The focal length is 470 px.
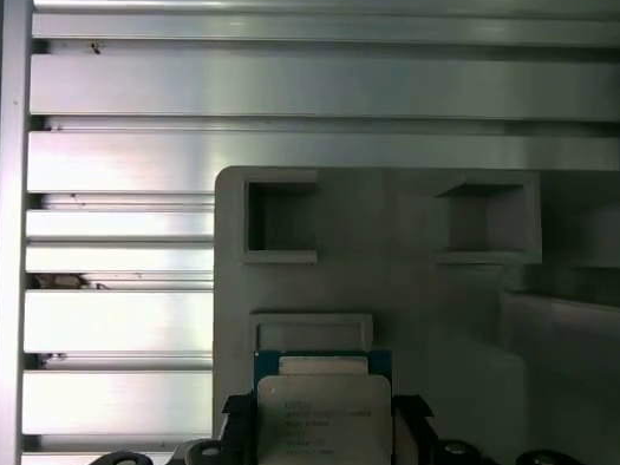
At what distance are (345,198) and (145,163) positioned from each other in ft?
0.334

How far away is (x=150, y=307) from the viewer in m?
0.230

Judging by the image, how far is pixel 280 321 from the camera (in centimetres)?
21.4

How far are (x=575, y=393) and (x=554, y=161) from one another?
4.62 inches

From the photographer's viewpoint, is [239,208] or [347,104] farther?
[347,104]

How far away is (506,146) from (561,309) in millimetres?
93

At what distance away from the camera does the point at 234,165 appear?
22.9cm

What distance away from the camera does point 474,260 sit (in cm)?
19.7

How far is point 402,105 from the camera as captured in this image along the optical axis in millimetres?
241

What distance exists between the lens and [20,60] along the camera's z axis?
0.761 ft

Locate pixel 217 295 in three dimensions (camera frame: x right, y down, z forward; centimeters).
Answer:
(-4.5, 3.1, 22.5)

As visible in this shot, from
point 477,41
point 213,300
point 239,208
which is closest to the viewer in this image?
point 239,208

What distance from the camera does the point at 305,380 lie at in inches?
5.73

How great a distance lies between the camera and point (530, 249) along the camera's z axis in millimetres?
195

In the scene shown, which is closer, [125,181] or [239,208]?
[239,208]

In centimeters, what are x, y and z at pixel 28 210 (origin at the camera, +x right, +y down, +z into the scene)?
(-14.1, -1.1, 22.9)

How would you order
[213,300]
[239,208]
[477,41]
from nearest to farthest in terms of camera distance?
[239,208]
[213,300]
[477,41]

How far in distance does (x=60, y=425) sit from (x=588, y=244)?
270 mm

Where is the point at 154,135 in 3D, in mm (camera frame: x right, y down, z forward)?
(-79, -49, 234)

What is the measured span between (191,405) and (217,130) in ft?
0.453

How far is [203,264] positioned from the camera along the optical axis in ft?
0.762

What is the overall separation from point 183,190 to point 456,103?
0.481ft

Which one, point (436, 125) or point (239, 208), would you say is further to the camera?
point (436, 125)
